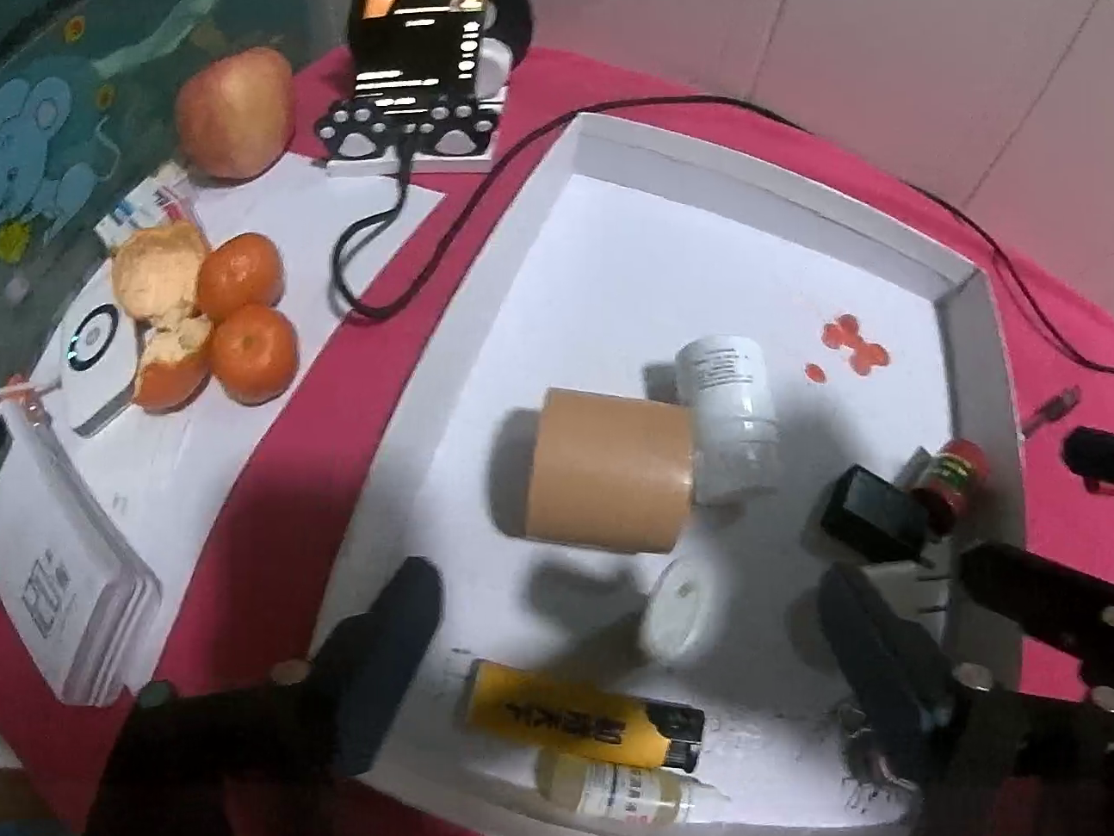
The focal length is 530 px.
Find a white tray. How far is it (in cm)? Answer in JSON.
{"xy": [643, 239], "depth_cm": 26.3}
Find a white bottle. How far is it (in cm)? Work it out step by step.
Pixel: (720, 371)
Edge pixels: (715, 336), (742, 499)
Apparent size = √((742 - 715)² + (499 - 336)²) = 165 px
Actual size ≈ 6.1 cm
Depth = focal length × actual size / apparent size = 530 × 6.1 / 165 = 19.6 cm
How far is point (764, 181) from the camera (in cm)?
25.9
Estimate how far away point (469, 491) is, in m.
0.195
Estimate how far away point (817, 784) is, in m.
0.166
